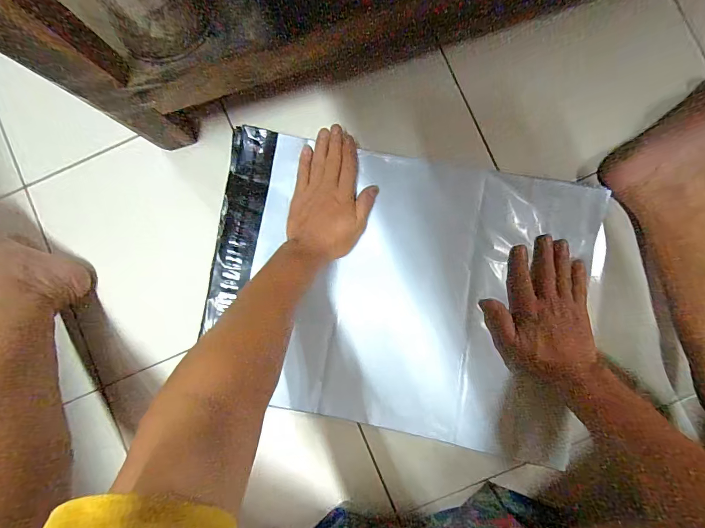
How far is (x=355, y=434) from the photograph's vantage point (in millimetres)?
449

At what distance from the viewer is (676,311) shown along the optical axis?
1.281ft

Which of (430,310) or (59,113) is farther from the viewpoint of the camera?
(59,113)

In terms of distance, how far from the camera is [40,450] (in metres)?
0.361

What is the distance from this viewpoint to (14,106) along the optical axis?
551mm

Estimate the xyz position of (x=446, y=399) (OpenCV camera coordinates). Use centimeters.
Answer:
(11.6, 16.8, 43.0)

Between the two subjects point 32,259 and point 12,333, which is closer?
point 12,333

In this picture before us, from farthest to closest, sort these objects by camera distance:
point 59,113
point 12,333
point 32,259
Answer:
1. point 59,113
2. point 32,259
3. point 12,333

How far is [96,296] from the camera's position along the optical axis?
47.8 cm

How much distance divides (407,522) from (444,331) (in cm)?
23.7

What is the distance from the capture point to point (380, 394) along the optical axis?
437mm

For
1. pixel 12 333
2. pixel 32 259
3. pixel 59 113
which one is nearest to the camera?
pixel 12 333

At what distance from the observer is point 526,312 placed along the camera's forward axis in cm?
42.1

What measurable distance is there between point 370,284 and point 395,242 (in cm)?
6.1

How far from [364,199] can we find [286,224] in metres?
0.103

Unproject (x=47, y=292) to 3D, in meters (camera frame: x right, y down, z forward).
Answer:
(-0.363, 0.034, 0.414)

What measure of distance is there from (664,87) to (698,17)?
7.48 inches

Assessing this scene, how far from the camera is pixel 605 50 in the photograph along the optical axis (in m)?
0.449

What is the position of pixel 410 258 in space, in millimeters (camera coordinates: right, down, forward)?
(74, -7, 442)

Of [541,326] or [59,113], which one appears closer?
[541,326]

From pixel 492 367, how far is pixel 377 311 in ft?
0.516

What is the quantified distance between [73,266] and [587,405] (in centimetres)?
65.6

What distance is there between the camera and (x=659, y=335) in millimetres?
434
